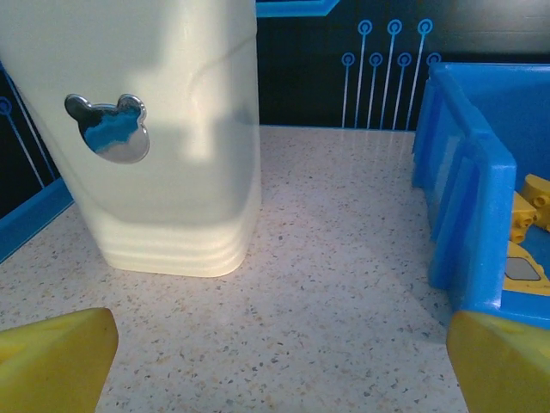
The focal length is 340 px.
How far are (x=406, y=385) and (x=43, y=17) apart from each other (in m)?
0.258

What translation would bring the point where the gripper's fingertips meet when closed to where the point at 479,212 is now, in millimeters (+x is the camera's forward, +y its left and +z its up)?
(61, -94, 31)

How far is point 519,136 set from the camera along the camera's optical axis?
0.301 meters

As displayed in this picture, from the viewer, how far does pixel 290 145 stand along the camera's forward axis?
1.429 feet

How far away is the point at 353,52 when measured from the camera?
0.450m

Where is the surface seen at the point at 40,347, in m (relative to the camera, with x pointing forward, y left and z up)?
(0.069, 0.049, -0.029)

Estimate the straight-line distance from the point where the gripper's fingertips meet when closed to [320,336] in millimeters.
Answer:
125

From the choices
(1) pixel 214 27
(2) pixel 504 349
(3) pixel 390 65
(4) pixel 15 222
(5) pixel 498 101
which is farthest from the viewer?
(3) pixel 390 65

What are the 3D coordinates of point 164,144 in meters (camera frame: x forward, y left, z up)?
(0.186, 0.062, 0.034)

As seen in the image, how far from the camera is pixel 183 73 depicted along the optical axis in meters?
0.163

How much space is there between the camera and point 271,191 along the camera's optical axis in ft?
1.134

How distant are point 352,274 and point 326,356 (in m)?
0.070

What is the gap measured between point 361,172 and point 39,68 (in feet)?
0.975

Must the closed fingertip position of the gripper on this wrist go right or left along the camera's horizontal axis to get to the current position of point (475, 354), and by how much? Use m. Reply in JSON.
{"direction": "right", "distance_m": 0.047}

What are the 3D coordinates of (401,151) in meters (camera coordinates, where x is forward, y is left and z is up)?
(0.409, -0.156, 0.066)

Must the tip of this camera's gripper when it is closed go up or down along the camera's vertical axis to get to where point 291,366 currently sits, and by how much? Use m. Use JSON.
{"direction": "down", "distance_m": 0.058}

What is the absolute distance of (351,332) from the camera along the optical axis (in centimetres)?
20.8

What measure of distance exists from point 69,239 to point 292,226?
0.198 m

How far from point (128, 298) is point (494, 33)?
499 millimetres

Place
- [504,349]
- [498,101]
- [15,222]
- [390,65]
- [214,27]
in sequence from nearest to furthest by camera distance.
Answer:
[504,349] < [214,27] < [498,101] < [15,222] < [390,65]

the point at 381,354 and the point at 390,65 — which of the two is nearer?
the point at 381,354

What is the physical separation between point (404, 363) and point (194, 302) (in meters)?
0.138

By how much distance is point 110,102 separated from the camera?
175 millimetres

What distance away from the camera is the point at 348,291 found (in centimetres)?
23.5

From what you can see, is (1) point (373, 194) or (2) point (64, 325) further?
(1) point (373, 194)

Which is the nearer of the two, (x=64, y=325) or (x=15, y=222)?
(x=64, y=325)

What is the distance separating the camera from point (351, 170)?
1.231 ft
